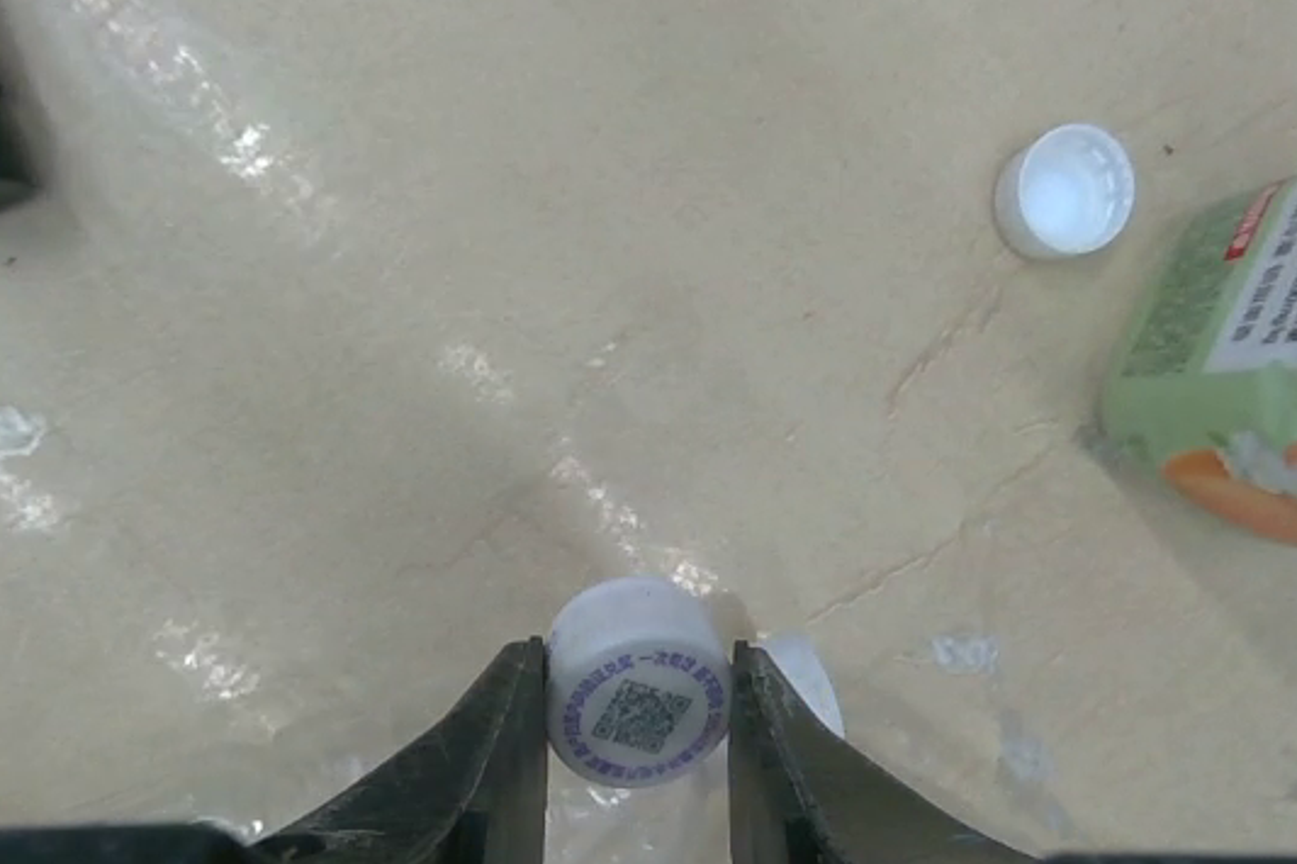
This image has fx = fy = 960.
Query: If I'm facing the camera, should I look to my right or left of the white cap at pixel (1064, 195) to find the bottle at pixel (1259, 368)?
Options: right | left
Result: left
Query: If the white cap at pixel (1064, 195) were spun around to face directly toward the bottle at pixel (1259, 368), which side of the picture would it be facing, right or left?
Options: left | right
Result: right
